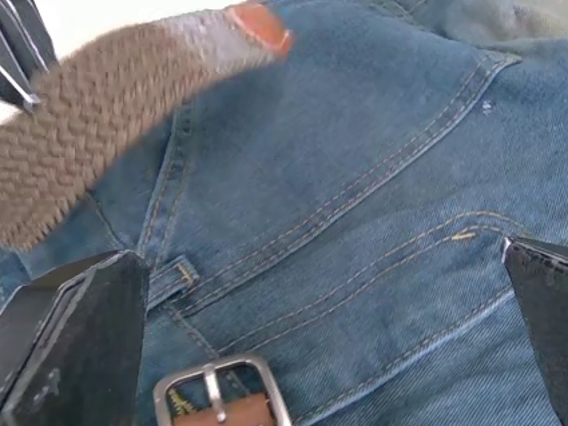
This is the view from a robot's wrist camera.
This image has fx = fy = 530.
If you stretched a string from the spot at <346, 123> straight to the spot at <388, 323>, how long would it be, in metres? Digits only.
0.109

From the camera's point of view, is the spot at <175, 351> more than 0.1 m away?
Yes

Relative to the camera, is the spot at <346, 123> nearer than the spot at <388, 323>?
No

